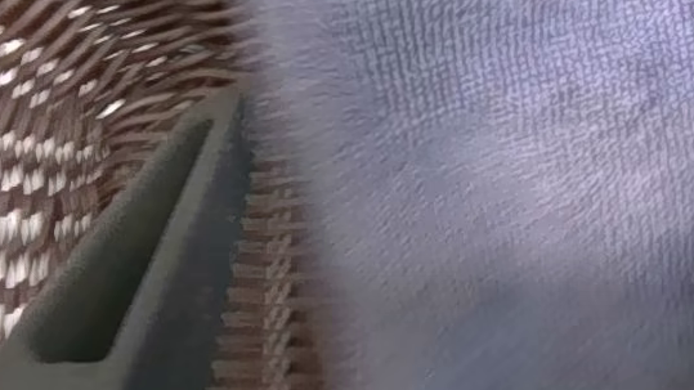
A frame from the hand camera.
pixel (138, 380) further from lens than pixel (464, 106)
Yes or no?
no

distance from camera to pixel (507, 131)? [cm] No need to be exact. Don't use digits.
thirteen centimetres

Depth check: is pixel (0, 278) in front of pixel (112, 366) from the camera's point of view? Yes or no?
no

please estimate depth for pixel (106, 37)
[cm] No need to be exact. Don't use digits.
twenty-one centimetres

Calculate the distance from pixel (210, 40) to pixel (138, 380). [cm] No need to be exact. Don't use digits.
fourteen centimetres

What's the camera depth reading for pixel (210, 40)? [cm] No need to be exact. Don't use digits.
twenty-two centimetres

